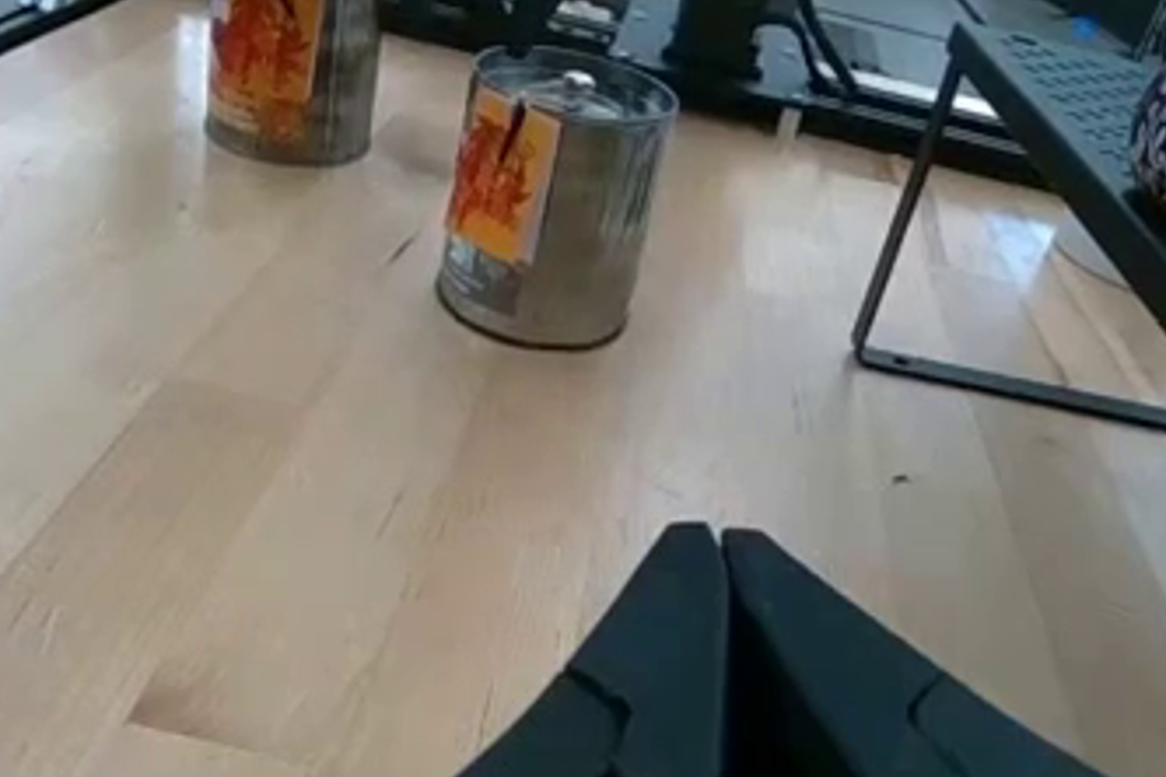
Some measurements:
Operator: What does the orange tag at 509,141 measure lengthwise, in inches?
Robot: around 2.1 inches
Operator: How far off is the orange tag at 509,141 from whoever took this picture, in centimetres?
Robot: around 37.7 centimetres
